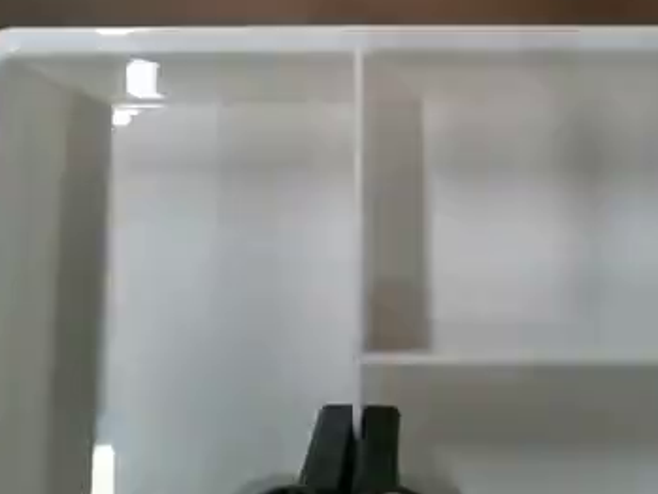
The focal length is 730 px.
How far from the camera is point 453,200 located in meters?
0.189

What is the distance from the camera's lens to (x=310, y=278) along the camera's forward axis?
18.9cm

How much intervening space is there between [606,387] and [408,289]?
5.7cm

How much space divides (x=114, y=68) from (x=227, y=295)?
0.203ft

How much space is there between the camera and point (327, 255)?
0.188m

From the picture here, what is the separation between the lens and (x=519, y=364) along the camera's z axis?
18.4 cm

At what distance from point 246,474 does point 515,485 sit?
2.64 inches

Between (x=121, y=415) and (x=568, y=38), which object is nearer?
(x=568, y=38)

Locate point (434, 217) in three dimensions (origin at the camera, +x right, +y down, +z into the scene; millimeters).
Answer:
(28, -8, 189)

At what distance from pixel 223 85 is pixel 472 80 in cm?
6.2

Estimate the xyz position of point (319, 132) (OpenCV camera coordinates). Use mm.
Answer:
(-2, -30, 189)

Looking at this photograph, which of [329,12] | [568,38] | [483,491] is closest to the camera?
[568,38]

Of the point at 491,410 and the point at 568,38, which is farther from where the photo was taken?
the point at 491,410

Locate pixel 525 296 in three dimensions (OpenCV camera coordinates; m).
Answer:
(0.051, 0.013, 0.187)

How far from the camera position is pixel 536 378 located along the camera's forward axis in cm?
18.4

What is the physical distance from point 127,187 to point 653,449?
15.1cm

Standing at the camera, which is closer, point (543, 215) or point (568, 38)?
point (568, 38)

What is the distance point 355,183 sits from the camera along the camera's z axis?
18.5 centimetres

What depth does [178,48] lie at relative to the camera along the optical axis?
0.561 feet

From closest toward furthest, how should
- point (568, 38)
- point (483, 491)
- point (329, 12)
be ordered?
point (568, 38), point (483, 491), point (329, 12)

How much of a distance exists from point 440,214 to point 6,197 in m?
0.105

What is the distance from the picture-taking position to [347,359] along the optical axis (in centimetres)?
18.5

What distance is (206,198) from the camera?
0.193 m
